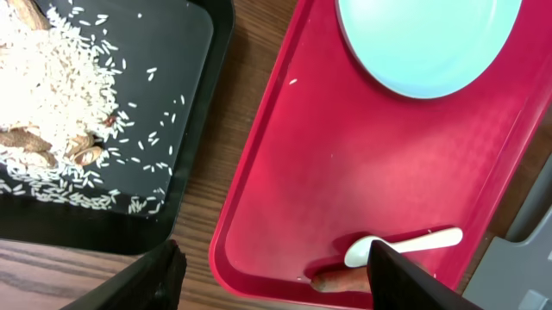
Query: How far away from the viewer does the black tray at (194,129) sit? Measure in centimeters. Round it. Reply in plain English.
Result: Measured from the camera, the black tray at (194,129) is 20 cm away.
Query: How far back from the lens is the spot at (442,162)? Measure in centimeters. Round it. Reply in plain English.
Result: The spot at (442,162) sits 29 cm from the camera.
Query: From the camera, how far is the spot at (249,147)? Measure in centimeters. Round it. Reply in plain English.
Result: The distance from the camera to the spot at (249,147) is 22 cm.
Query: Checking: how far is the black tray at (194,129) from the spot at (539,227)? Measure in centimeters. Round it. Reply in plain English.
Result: The spot at (539,227) lies at a distance from the black tray at (194,129) of about 39 cm.
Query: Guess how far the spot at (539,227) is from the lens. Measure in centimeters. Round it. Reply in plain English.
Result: The z-distance from the camera to the spot at (539,227) is 31 cm.
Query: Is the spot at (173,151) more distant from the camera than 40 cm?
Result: no
